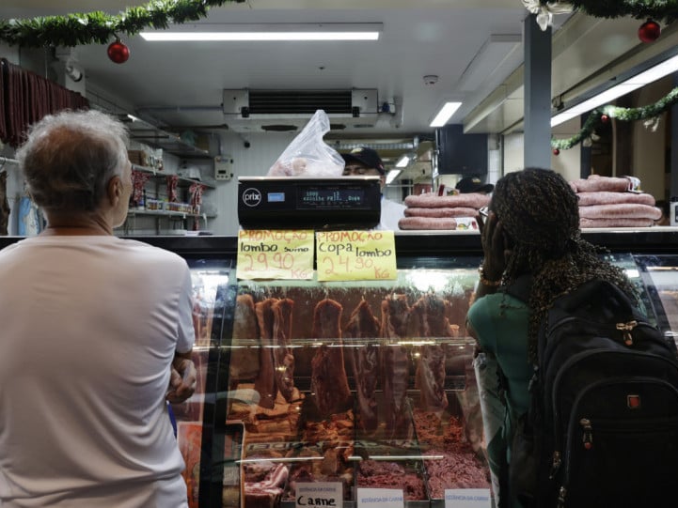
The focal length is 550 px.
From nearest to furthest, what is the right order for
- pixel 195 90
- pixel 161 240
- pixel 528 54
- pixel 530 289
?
pixel 530 289, pixel 161 240, pixel 528 54, pixel 195 90

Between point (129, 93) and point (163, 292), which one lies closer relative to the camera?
point (163, 292)

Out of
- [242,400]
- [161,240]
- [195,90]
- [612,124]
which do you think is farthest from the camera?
[612,124]

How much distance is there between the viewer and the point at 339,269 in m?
1.84

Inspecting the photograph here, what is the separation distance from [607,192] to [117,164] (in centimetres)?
175

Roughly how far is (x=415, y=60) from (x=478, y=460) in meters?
5.94

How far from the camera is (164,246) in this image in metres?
1.87

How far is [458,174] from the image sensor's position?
1097 centimetres

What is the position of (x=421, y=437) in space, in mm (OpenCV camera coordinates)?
(340, 754, 2243)

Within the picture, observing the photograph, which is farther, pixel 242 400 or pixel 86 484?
pixel 242 400

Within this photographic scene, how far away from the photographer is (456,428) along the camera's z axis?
7.43ft

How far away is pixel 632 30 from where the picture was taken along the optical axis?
206 inches

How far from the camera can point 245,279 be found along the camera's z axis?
1805mm

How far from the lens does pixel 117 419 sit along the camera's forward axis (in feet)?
3.84

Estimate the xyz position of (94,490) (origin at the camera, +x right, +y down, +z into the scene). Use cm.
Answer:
(-52, 51, 117)

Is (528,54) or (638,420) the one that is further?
(528,54)

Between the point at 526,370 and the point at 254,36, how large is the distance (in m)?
5.02

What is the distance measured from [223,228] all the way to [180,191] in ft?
4.58

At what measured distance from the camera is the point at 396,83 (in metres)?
8.11

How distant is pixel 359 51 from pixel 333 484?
18.8 feet

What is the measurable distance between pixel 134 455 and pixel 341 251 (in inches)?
36.5

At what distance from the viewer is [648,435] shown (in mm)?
1204

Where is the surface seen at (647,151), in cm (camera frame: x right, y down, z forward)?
(534, -177, 941)
